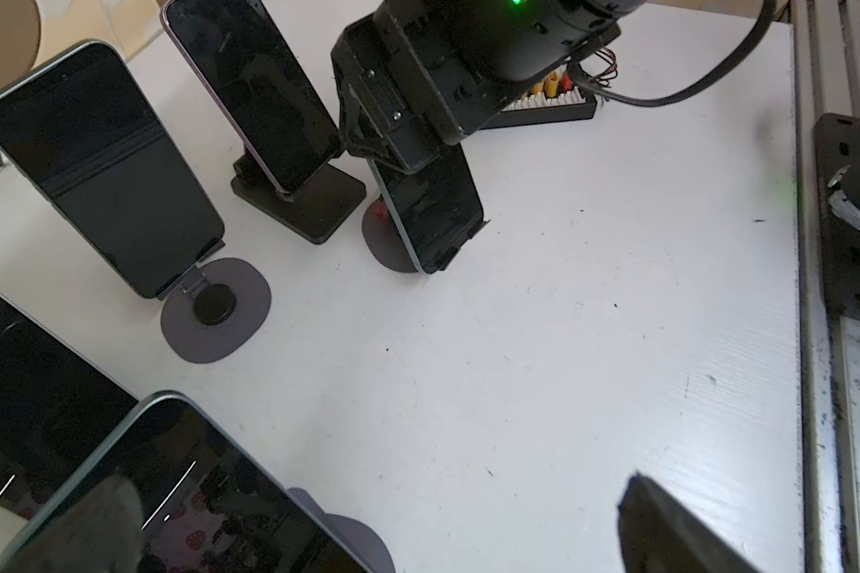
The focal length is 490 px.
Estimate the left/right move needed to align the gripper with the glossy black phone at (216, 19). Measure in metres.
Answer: Estimate: 0.109 metres to the left.
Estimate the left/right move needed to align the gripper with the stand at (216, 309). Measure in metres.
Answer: Estimate: 0.124 metres to the left.
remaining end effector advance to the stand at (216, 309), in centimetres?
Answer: Something like 24.8 centimetres.
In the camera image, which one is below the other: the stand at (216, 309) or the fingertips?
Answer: The fingertips appear below the stand at (216, 309) in the camera image.
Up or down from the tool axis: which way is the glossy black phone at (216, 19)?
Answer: It's up.
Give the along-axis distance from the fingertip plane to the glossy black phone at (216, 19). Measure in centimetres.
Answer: Estimated 29.7 centimetres.
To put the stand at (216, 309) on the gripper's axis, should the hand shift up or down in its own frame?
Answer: Shift down.
